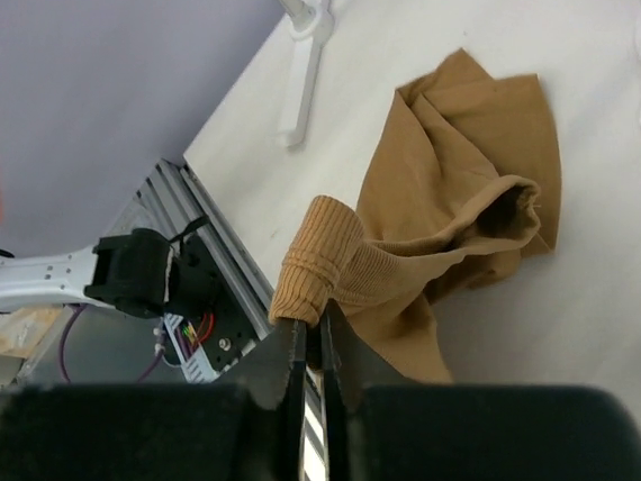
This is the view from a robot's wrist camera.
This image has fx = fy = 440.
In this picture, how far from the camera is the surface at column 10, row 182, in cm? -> 65.7 centimetres
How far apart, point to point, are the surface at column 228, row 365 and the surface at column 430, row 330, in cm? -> 25.9 centimetres
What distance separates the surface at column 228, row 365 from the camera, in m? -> 0.087 metres
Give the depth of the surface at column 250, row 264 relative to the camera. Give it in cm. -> 54.9 centimetres
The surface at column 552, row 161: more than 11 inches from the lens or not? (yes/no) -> Yes
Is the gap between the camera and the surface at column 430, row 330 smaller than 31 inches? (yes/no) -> Yes
